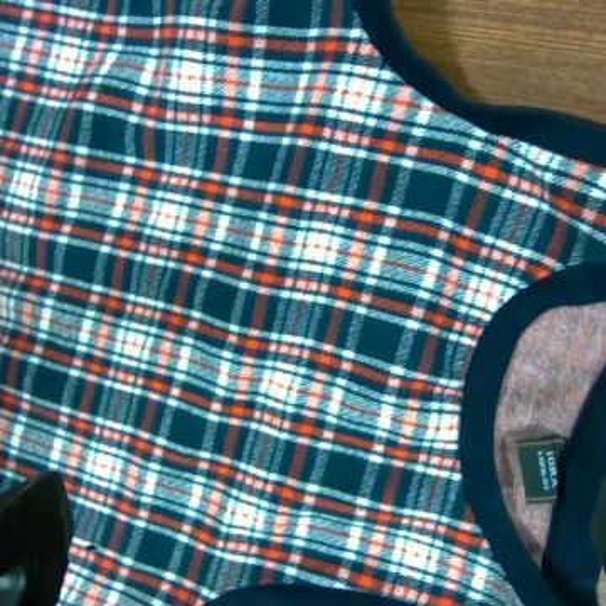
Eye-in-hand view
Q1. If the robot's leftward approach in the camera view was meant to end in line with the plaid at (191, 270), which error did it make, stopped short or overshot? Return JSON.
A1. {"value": "stopped short"}

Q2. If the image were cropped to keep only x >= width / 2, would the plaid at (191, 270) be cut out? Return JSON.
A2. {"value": "yes"}

